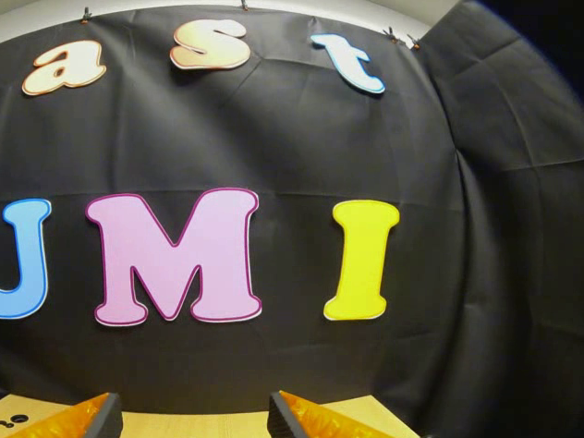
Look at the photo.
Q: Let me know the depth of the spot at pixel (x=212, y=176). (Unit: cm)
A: 58.7 cm.
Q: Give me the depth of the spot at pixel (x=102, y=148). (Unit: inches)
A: 20.3 in.
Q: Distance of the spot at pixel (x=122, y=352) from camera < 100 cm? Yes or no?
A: Yes.
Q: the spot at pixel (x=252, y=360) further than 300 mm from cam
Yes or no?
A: Yes.
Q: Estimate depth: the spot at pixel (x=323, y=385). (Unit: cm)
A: 62.6 cm.
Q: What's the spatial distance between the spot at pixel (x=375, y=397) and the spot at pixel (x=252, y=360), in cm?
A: 40.9 cm.
